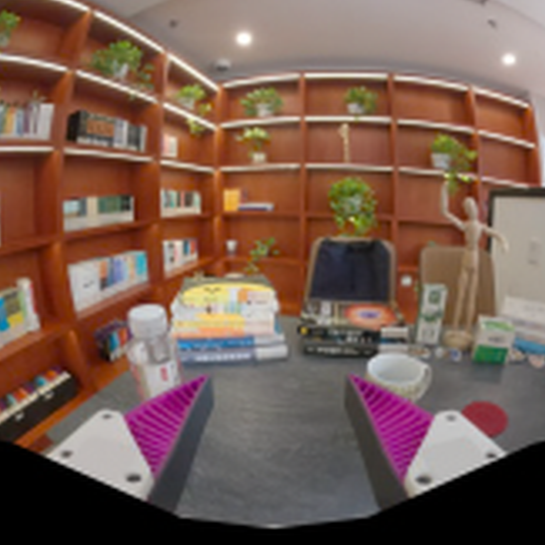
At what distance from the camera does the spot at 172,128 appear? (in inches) about 87.0 inches
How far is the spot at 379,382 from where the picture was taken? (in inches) about 12.5 inches
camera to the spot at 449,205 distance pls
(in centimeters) about 218.6 centimeters
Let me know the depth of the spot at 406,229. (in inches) about 94.1 inches
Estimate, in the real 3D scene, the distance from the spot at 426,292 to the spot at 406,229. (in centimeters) about 207.5 centimeters
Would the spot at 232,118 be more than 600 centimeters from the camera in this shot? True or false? false
